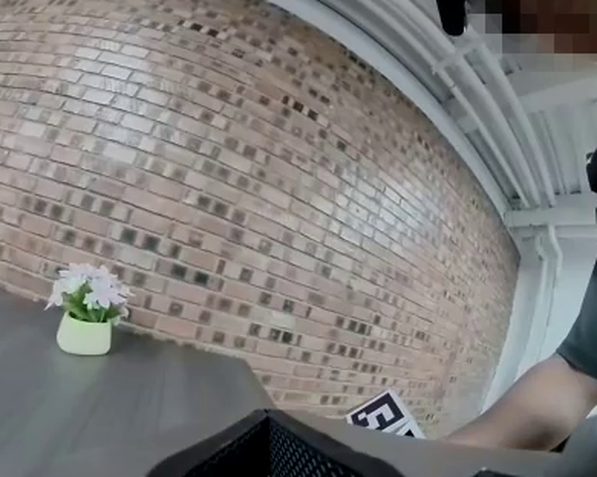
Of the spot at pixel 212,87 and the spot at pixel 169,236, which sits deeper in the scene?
spot at pixel 212,87

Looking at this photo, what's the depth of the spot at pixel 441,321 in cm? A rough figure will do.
133

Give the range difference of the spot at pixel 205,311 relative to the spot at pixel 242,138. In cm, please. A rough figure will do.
-12

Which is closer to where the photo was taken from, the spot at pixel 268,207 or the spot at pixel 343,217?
spot at pixel 268,207

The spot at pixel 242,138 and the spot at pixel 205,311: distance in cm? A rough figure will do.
63

